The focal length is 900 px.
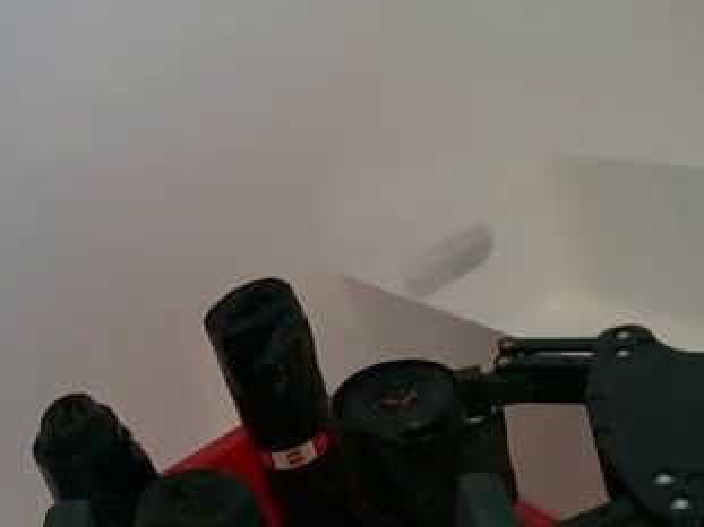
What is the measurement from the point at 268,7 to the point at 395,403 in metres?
0.32

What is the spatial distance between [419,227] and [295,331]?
0.21m

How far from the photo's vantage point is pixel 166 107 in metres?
0.52

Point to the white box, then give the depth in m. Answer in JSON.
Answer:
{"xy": [644, 204], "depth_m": 0.587}

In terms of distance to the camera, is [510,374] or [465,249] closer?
[510,374]

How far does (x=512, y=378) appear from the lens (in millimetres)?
332

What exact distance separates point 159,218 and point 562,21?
0.36 metres

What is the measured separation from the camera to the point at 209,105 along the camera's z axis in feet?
1.77

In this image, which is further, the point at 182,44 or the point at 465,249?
the point at 465,249

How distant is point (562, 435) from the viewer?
0.43m

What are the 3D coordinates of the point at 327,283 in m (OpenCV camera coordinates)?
(-0.018, 0.014, 0.621)

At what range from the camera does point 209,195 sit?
0.55m

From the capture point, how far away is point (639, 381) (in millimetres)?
297

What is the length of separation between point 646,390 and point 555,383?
0.04 metres

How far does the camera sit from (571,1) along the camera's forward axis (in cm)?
69.8

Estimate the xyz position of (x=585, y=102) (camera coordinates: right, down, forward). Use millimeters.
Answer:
(183, -128, 731)

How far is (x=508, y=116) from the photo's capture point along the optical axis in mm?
686

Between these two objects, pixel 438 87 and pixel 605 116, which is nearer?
pixel 438 87
